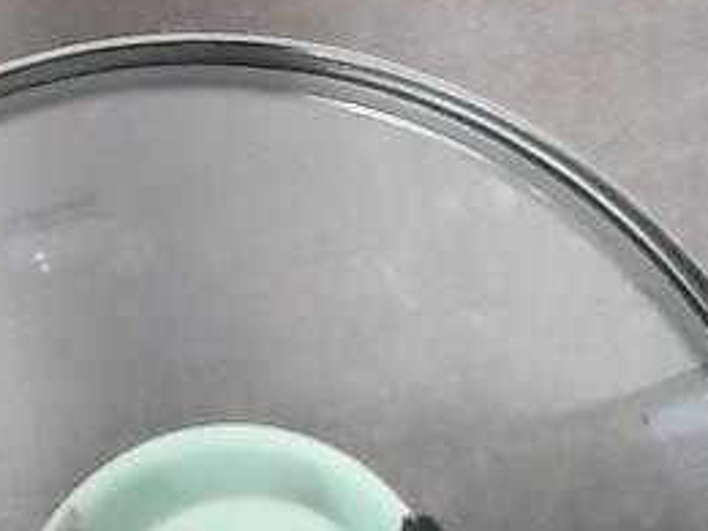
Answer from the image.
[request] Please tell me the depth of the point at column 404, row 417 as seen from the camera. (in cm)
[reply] 36.7 cm
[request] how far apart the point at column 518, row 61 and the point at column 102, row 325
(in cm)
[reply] 16.0 cm
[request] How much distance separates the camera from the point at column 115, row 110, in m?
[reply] 0.171 m
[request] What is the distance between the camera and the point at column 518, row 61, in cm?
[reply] 41.1 cm
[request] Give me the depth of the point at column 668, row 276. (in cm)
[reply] 17.0 cm
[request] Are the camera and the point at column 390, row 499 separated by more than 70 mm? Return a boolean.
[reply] True
